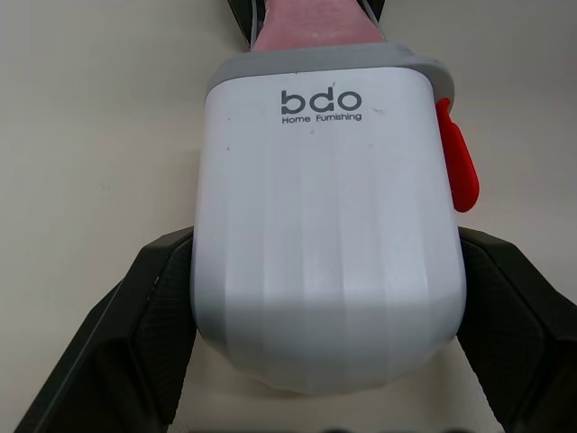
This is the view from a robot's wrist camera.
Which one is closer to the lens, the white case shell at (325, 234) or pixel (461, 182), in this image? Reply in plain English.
Between the white case shell at (325, 234) and pixel (461, 182), the one closer to the camera is the white case shell at (325, 234).
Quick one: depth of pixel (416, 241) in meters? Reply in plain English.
The camera is separated from pixel (416, 241) by 0.069 m.
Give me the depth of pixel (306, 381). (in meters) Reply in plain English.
The camera sees pixel (306, 381) at a depth of 0.071 m.
